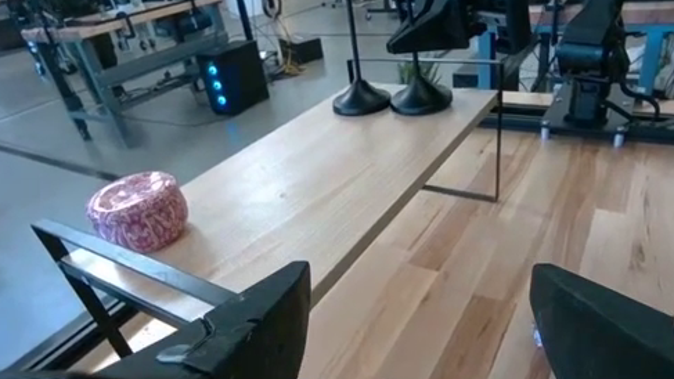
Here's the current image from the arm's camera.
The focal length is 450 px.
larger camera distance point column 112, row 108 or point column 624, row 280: Point column 112, row 108
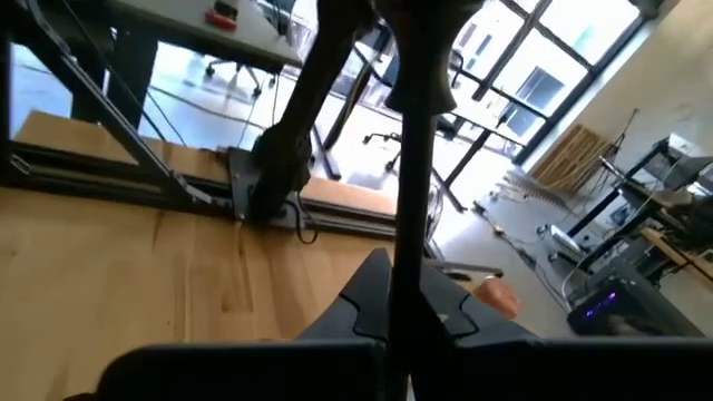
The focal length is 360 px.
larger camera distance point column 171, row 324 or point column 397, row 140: Point column 397, row 140
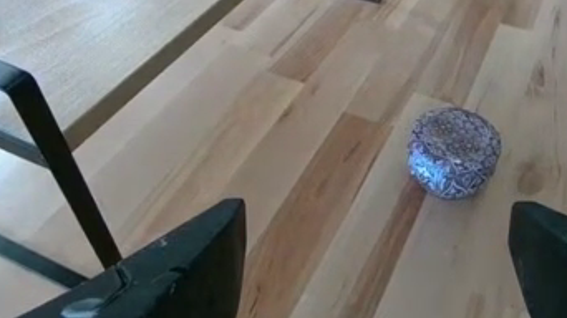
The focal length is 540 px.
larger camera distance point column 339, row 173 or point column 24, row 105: Point column 339, row 173
